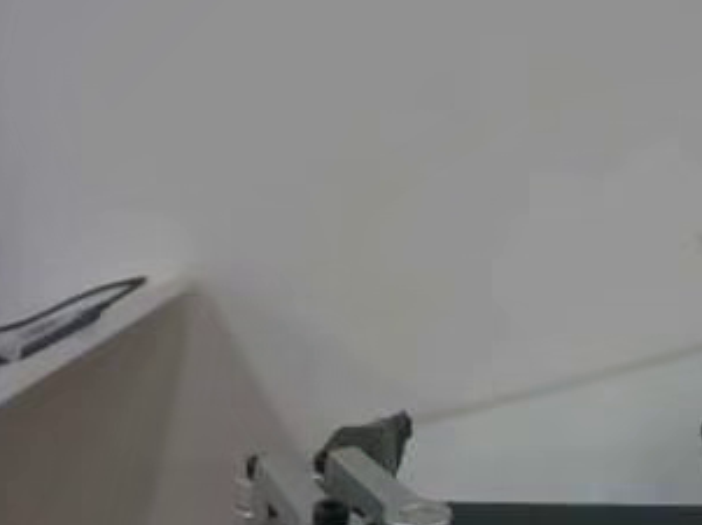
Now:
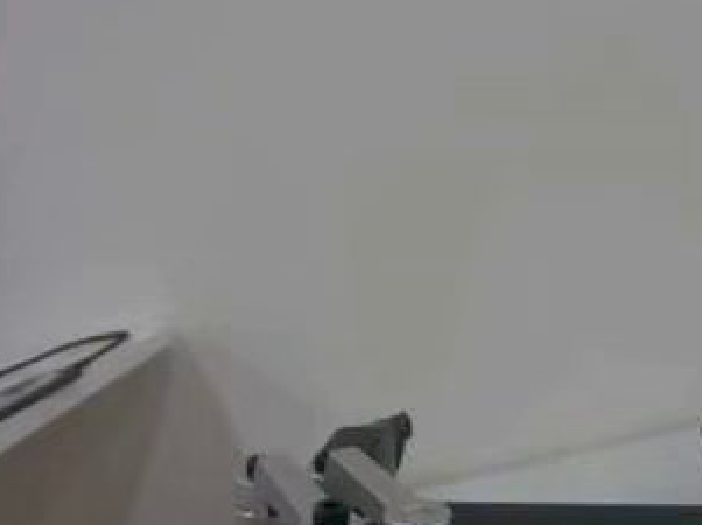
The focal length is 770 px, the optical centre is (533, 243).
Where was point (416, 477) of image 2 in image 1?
[433, 409]
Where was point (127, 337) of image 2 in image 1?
[142, 282]
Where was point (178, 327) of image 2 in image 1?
[193, 272]
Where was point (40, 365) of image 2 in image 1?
[65, 310]
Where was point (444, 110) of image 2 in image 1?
[442, 46]
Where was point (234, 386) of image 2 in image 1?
[253, 327]
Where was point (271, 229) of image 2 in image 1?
[279, 173]
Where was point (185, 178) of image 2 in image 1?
[192, 126]
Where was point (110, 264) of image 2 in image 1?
[127, 214]
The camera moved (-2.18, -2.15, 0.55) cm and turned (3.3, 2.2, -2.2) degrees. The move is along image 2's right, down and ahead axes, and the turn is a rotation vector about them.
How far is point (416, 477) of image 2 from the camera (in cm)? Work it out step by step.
In image 1: (433, 409)
Lens distortion: small
Corrected for the turn = (433, 409) rotated by (-3.3, -2.2, 2.2) degrees = (394, 453)
Parallax in y = 453 - 477 = -24 px
Pixels from centre = 453 - 243 = 210 px
Depth = (focal length * move down - pixels from centre * move ahead) / parallax = (770 * (-2.15) - 210 * 0.55) / (-24) = (-1655.5 - 115.5) / (-24) = -1771 / (-24) = 73.8 cm
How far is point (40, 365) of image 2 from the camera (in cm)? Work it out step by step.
In image 1: (65, 310)
Lens distortion: small
Corrected for the turn = (65, 310) rotated by (-3.3, -2.2, 2.2) degrees = (17, 338)
Parallax in y = 338 - 365 = -27 px
Pixels from centre = 338 - 243 = 95 px
Depth = (focal length * move down - pixels from centre * move ahead) / parallax = (770 * (-2.15) - 95 * 0.55) / (-27) = (-1655.5 - 52.25) / (-27) = -1707.75 / (-27) = 63.2 cm
